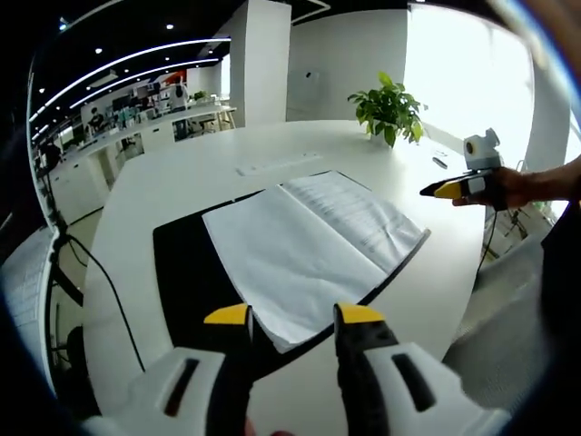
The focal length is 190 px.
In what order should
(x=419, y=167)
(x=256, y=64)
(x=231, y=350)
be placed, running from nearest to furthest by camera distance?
(x=231, y=350)
(x=419, y=167)
(x=256, y=64)

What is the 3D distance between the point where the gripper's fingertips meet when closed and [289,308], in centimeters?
11.5

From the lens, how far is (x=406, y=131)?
773 millimetres

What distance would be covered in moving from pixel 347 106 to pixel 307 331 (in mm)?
3065

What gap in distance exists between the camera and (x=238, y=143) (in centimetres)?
73.4

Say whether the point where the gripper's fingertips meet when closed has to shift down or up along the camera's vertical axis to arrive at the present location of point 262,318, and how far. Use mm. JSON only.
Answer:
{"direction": "down", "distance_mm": 62}

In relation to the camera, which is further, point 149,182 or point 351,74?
point 351,74

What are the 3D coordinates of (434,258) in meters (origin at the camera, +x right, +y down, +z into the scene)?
(0.267, 0.077, 0.284)

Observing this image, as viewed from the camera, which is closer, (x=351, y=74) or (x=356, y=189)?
(x=356, y=189)

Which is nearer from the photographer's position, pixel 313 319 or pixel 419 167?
pixel 313 319

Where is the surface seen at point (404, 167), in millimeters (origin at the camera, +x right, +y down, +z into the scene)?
(428, -192, 631)

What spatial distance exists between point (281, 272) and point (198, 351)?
0.678ft

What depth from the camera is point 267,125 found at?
102.6 cm

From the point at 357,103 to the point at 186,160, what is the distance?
2.799 feet

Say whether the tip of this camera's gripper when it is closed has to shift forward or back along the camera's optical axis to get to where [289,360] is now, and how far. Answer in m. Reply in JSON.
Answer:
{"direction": "forward", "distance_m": 0.051}

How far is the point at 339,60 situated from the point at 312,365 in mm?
3385

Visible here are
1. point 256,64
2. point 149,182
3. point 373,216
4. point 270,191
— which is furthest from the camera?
point 256,64

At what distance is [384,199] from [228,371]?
1.472ft

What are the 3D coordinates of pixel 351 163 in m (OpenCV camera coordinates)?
(0.193, -0.177, 0.594)

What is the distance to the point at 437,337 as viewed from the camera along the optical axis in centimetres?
16.8

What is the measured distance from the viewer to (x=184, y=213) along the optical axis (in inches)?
14.10

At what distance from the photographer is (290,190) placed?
41.7cm

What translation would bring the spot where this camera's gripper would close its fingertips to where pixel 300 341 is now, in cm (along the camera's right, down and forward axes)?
(0.4, 8.0, 6.8)

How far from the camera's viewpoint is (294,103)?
10.561 feet

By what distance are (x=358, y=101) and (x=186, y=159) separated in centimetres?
84.2

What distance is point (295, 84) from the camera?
9.798 feet

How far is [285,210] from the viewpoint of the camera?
36.3 centimetres
